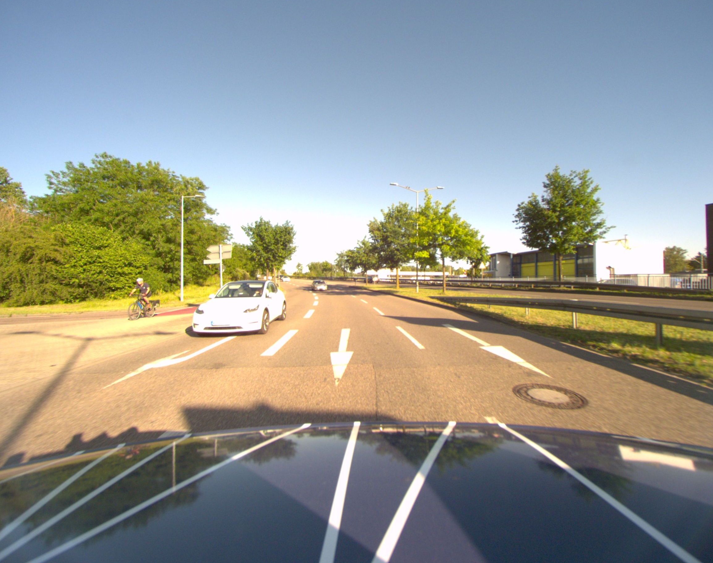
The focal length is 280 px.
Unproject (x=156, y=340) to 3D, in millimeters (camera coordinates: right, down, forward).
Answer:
(-5841, 1719, 8271)

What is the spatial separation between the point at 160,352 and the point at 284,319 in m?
4.73

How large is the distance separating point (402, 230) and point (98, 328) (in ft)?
88.3

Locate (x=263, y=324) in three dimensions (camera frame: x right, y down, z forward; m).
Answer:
(-2.70, 1.26, 8.27)

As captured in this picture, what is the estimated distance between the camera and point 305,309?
53.4 feet

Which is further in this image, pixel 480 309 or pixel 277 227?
pixel 277 227

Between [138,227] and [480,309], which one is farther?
[138,227]

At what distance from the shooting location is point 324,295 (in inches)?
1151

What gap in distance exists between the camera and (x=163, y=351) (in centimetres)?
697

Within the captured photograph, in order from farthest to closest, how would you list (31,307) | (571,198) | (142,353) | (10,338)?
(571,198), (31,307), (10,338), (142,353)

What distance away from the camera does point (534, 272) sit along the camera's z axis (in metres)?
43.5

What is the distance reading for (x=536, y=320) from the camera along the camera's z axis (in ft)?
31.0

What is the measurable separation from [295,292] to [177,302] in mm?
14403

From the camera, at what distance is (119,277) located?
20.8 meters

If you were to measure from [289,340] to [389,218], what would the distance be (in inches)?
1036

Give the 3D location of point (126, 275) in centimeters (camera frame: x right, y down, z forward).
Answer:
(-1753, -41, 2162)

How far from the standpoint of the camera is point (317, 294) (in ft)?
98.1

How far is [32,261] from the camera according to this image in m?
17.5

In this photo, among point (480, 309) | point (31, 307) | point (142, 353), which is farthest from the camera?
point (31, 307)

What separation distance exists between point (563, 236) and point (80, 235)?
3560cm

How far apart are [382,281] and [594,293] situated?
3897 centimetres

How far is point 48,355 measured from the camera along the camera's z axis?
662 centimetres

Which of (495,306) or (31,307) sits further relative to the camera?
(31,307)
